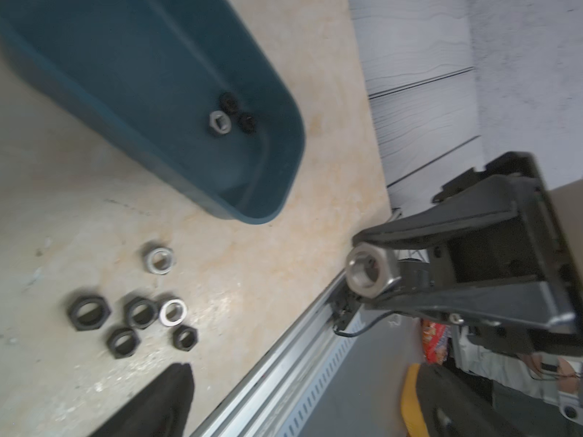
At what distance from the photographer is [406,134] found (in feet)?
2.15

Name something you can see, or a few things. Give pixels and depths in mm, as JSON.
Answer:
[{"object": "silver nut", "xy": [368, 271], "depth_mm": 116}]

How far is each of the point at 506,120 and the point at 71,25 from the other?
716 millimetres

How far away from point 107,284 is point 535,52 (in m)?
0.75

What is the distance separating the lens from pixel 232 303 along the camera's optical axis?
11.28 inches

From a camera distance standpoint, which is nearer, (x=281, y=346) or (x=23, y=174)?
(x=23, y=174)

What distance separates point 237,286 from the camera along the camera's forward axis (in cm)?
29.4

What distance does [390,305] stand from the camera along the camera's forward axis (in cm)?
11.1

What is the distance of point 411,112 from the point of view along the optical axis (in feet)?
2.06

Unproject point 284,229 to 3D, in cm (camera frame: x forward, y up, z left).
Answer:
(36.0, -1.6, 0.9)

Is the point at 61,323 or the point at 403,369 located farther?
the point at 403,369

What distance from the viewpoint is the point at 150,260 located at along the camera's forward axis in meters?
0.22

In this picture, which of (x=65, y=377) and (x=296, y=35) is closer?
(x=65, y=377)

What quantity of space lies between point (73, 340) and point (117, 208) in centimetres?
10.0

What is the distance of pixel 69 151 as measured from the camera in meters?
0.20

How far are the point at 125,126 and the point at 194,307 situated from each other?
0.553 ft

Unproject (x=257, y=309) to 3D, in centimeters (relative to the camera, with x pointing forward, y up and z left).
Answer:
(31.2, -11.1, 4.3)

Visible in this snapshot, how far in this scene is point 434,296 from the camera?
108mm
